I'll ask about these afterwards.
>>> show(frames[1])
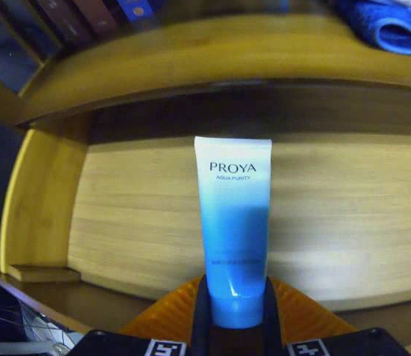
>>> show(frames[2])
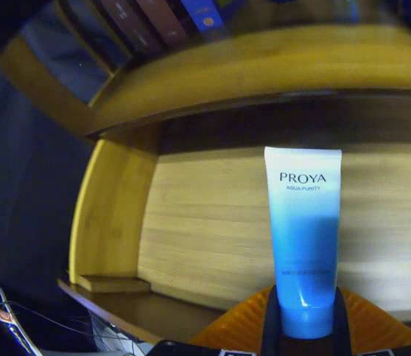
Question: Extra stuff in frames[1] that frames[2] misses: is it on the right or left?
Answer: Right.

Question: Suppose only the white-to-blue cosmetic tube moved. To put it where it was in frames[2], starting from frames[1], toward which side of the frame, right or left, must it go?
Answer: Right.

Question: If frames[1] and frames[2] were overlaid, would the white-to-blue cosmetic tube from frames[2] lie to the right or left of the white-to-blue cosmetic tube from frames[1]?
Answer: Right.

